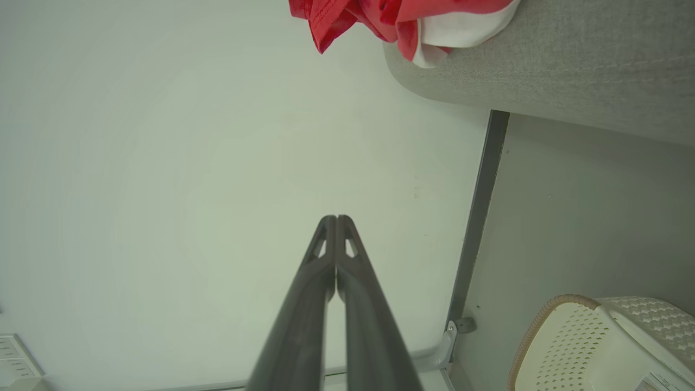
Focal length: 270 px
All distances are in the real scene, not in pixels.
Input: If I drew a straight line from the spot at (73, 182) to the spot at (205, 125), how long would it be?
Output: 0.298 m
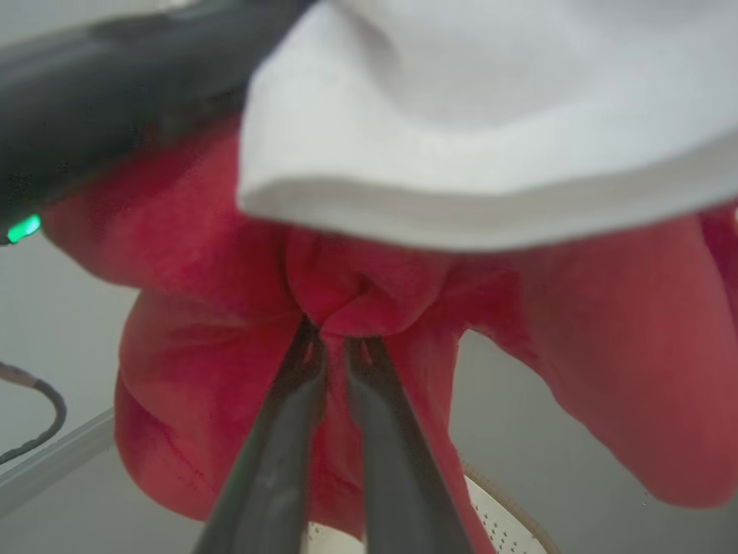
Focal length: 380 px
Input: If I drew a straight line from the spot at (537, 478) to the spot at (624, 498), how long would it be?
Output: 0.112 m
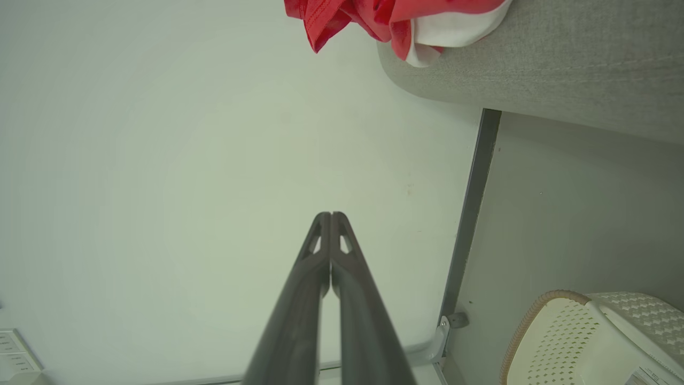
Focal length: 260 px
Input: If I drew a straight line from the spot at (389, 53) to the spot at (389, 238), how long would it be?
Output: 0.464 m
